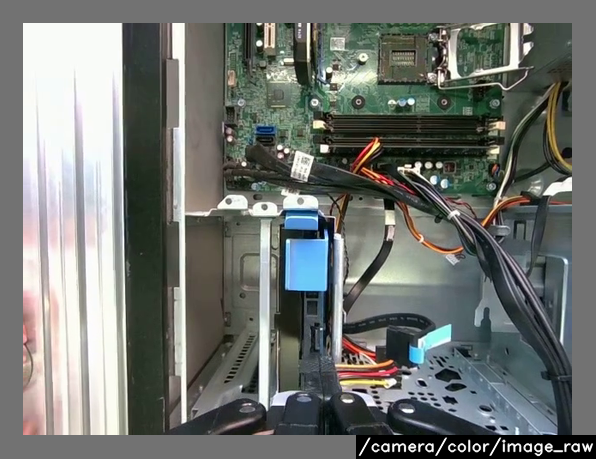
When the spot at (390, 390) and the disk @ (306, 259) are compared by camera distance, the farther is the spot at (390, 390).
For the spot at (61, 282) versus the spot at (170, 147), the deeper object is the spot at (61, 282).
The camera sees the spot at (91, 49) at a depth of 32.7 centimeters.
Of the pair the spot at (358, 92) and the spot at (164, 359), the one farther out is the spot at (358, 92).
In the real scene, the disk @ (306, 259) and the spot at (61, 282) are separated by 30.4 centimeters, point to point.
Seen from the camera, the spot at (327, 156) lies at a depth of 30.4 centimeters.
